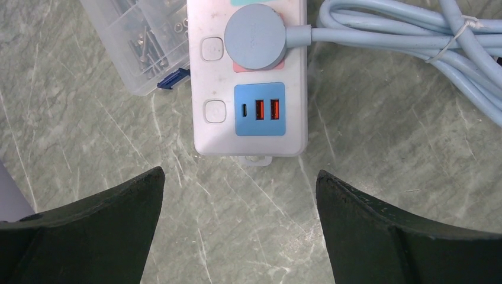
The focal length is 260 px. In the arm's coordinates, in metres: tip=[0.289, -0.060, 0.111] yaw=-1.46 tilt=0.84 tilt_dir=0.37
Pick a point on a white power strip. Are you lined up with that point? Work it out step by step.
White power strip: pixel (248, 103)
Where the gripper would land if lowered vertically: (262, 159)
Error right in the image ≈ -0.001 m
Error up in the image ≈ 0.042 m
Image right, in the arm's axes = (cos(yaw), sin(yaw)) = (cos(-1.46), sin(-1.46)) = (0.111, -0.994)
Image up, in the arm's axes = (-sin(yaw), cos(yaw)) = (0.994, 0.111)
Move = error right * image right + error up * image up = -0.001 * (0.111, -0.994) + 0.042 * (0.994, 0.111) = (0.042, 0.006) m
New position = tip + move = (0.289, -0.060) + (0.042, 0.006) = (0.331, -0.054) m
Length of the move = sqrt(0.042^2 + 0.006^2) = 0.042 m
Lined up (within 0.02 m)? 0.042 >= 0.02, so no
